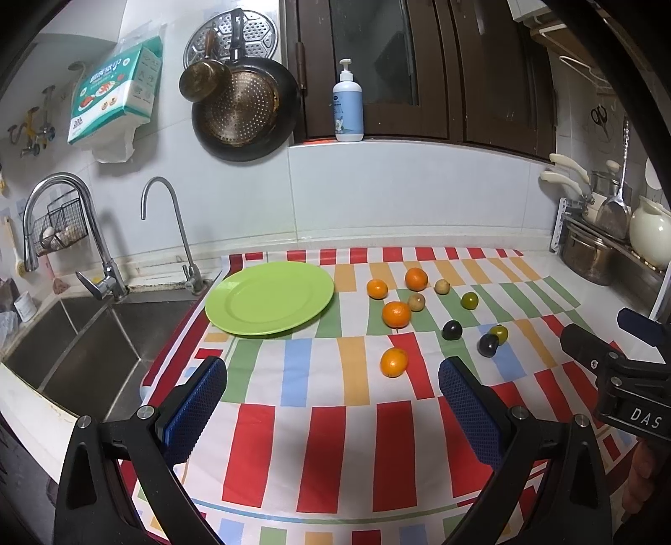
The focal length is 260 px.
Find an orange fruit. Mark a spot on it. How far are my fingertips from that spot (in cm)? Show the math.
Where the fingertips would meet: pixel (332, 351), depth ≈ 13.1 cm
Orange fruit: pixel (394, 313), depth ≈ 33.6 cm
Forward = object depth - fingertip depth = 33.6 - 13.1 = 20.5 cm
Right of the fingertips ≈ 8.3 cm
Down from the fingertips ≈ 0.4 cm
Distance = √(forward² + right² + down²) = √(20.5² + 8.3² + 0.4²) = 22.1 cm
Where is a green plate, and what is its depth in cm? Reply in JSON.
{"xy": [269, 297], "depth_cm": 43.2}
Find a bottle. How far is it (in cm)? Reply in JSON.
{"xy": [348, 97], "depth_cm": 41.0}
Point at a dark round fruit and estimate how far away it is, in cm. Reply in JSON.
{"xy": [453, 330], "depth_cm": 31.2}
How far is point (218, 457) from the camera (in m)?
0.194
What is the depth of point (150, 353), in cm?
51.7
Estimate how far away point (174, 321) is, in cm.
43.2
